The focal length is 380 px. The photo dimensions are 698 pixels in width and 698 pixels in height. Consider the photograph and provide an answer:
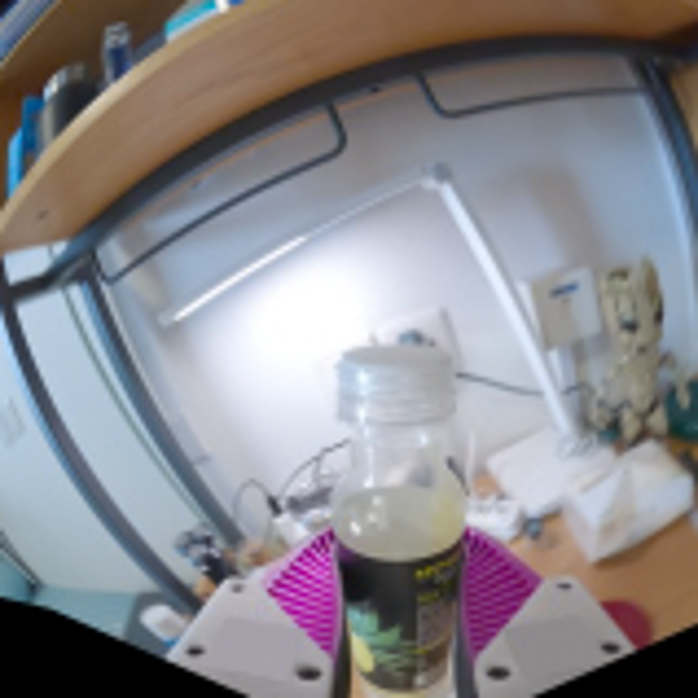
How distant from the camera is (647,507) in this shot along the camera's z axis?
30.8 centimetres

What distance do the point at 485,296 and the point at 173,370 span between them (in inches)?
20.49

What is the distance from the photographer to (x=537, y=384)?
562mm

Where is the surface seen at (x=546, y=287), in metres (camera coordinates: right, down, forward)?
(0.261, -0.086, 0.461)

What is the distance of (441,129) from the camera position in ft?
1.53

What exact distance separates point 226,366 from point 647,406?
63.2 cm

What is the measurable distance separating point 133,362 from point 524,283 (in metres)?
0.61

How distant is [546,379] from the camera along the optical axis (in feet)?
1.48

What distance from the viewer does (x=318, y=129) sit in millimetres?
484

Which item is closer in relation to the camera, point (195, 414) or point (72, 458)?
point (72, 458)

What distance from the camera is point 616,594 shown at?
0.899ft

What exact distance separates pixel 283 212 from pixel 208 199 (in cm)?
12.4

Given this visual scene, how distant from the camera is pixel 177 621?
350mm

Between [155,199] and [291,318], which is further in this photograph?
[291,318]

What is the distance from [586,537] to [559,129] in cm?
56.7

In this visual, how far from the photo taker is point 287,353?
1.921ft

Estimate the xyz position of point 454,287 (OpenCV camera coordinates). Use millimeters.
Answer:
(149, -90, 532)

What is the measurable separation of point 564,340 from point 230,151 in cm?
48.4

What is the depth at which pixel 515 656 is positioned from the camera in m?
0.05

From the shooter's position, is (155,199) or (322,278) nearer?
(155,199)

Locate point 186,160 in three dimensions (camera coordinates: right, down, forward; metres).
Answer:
(-0.180, -0.203, 0.350)
